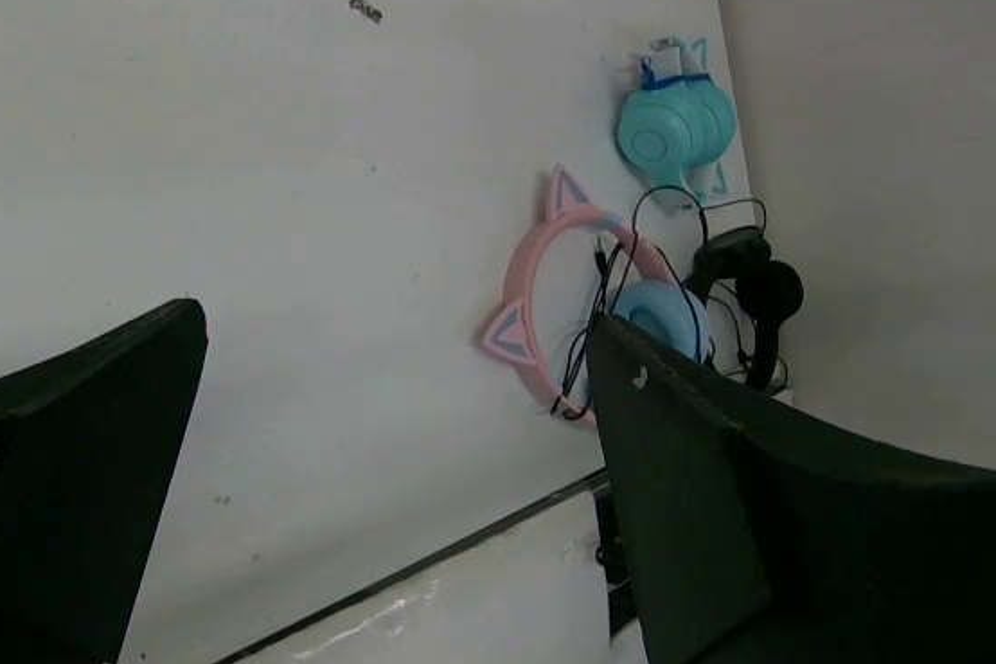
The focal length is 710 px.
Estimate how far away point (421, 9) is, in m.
0.54
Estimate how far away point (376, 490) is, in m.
0.46
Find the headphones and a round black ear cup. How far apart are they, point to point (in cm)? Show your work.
Headphones: pixel (678, 121), depth: about 63.3 cm
Round black ear cup: pixel (770, 288), depth: about 76.5 cm
Difference in the image plane: about 21.8 cm
Depth difference = 76.5 - 63.3 = 13.2 cm
Straight-line distance = sqrt(difference in the image plane^2 + depth difference^2) = sqrt(21.8^2 + 13.2^2) = 25.5 cm
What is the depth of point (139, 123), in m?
0.39
